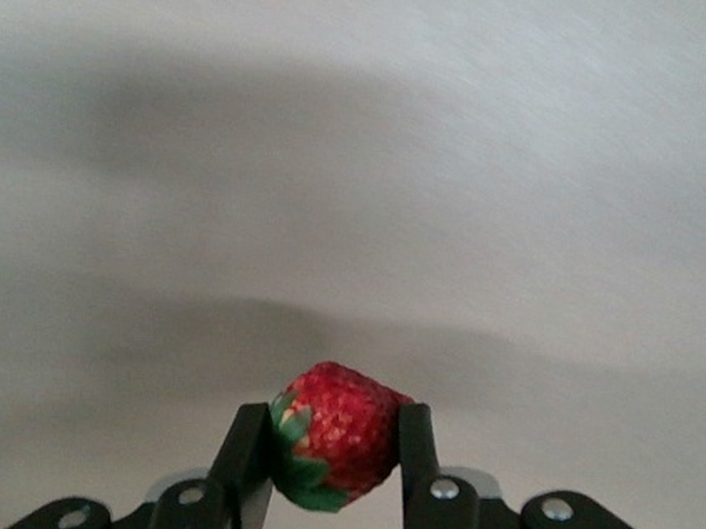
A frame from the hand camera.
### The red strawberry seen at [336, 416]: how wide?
0.030 m or so.

